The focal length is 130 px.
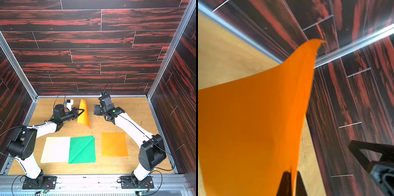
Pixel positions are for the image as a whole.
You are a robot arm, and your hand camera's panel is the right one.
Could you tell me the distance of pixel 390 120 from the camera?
62.5cm

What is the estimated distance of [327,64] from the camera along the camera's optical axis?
0.740 m

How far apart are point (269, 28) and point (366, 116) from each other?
573 mm

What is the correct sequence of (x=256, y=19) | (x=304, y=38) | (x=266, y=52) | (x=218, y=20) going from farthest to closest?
(x=304, y=38), (x=266, y=52), (x=256, y=19), (x=218, y=20)

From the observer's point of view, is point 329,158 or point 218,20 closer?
point 218,20

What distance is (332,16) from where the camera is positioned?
471 mm

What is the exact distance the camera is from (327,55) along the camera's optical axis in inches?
28.64

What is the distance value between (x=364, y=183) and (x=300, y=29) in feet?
2.349

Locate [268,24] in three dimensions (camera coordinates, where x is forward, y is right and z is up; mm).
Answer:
(427, -90, 223)

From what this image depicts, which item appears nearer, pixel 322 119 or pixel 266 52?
pixel 266 52

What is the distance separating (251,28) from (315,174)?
2.043ft

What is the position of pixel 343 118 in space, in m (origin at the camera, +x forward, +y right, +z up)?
(0.694, 0.244, -0.105)

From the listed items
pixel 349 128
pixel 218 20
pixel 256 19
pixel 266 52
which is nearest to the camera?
pixel 218 20

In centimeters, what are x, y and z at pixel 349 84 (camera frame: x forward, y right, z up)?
(69.6, 27.4, 6.3)

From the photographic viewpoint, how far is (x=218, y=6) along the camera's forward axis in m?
0.323

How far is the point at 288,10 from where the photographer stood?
39.7 cm

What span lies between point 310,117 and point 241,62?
0.502 metres

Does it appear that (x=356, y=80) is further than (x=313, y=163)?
Yes

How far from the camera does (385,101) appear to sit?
63.7 centimetres

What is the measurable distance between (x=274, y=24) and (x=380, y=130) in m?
0.631

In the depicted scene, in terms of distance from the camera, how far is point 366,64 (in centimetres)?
67.5

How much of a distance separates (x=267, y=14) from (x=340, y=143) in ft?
2.066

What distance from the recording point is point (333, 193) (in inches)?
26.93
